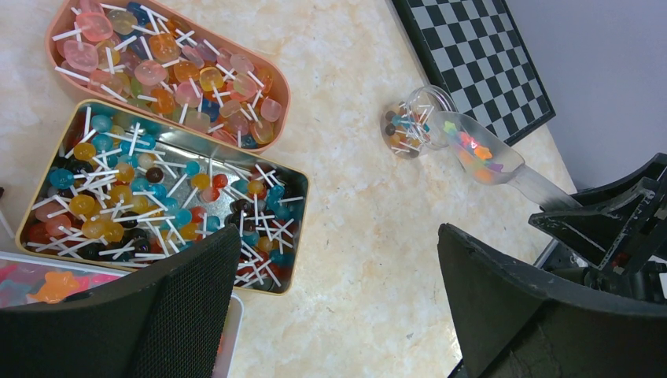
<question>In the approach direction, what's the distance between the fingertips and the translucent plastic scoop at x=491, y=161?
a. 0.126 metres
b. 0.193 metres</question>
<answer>b. 0.193 metres</answer>
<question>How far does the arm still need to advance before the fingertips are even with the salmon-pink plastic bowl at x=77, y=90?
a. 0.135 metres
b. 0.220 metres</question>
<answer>a. 0.135 metres</answer>
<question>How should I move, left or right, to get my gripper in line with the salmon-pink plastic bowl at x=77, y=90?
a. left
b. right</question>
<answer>a. left</answer>
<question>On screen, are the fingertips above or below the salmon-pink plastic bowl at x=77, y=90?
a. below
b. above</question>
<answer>a. below</answer>
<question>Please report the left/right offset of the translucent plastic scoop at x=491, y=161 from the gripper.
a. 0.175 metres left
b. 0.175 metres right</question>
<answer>b. 0.175 metres right</answer>
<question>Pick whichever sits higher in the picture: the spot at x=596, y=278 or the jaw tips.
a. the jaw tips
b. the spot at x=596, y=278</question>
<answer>a. the jaw tips</answer>
